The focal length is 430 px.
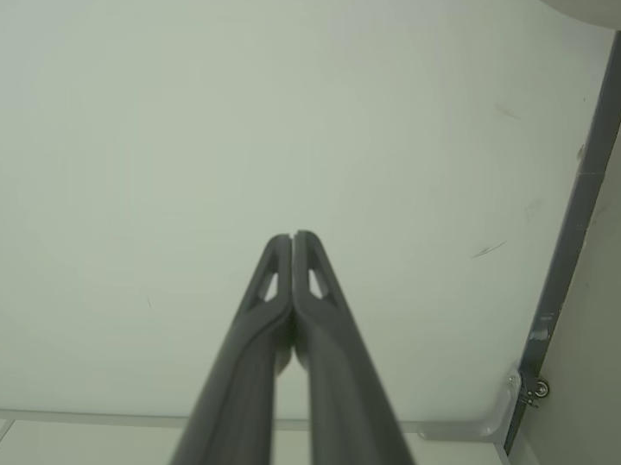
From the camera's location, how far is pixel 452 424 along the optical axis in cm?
105.2

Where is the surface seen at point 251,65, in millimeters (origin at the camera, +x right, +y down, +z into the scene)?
(-93, -262, 689)

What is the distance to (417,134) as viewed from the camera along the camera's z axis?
0.754 m

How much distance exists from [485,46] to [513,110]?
0.381 feet

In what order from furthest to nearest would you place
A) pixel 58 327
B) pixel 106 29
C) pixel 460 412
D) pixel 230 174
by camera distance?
1. pixel 460 412
2. pixel 58 327
3. pixel 230 174
4. pixel 106 29

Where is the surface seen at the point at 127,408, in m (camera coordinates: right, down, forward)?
(-0.466, 0.449, 1.027)

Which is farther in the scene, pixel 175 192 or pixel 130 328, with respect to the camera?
pixel 130 328

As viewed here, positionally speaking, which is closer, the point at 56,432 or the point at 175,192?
the point at 175,192

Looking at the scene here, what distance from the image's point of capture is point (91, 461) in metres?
0.911

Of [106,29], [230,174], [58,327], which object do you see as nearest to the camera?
[106,29]

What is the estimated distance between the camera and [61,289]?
0.865 metres

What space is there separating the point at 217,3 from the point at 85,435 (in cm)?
98.9

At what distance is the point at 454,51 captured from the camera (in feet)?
2.293

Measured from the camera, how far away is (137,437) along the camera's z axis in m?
0.975

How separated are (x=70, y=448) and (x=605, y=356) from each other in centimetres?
115.0

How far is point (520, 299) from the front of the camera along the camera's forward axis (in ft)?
2.988

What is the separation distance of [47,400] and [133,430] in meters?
0.244

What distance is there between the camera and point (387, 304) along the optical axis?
91.4 cm

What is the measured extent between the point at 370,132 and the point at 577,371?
61.9 cm

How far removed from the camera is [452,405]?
1049 millimetres

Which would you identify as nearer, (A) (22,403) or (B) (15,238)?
(B) (15,238)

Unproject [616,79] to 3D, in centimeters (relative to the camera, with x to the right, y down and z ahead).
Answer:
(47.9, -23.9, 72.2)

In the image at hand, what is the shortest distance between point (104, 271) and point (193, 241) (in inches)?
8.08
